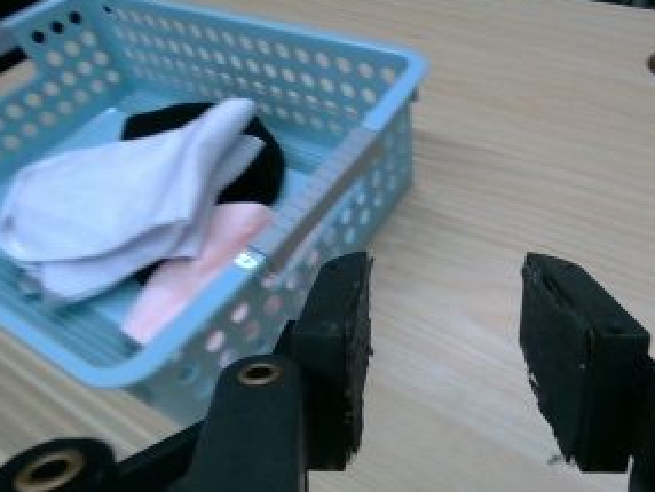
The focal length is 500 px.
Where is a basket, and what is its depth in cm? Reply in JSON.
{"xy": [131, 53], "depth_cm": 38.1}
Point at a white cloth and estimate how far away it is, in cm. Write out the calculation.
Position in the image: (108, 207)
Edges: (4, 249), (245, 168)
Apparent size = √((245 − 4)² + (249 − 168)²) = 254 px
Physical size ≈ 13.9 cm
Distance = focal length × physical size ÷ apparent size = 500 × 13.9 ÷ 254 = 27.4 cm
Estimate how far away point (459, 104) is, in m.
0.37
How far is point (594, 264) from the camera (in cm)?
26.8
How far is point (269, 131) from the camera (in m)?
0.36
